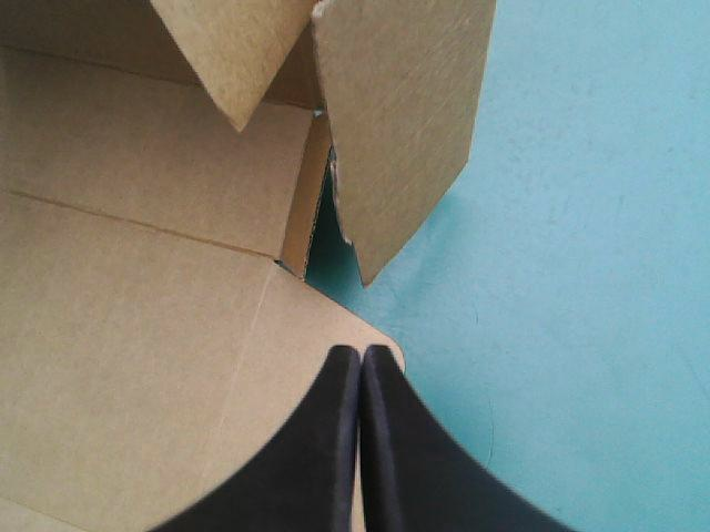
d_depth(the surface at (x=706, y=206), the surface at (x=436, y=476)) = 0.257 meters
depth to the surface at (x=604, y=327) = 0.318 meters
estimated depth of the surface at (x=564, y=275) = 0.329 meters
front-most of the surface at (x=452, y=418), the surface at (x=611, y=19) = the surface at (x=452, y=418)
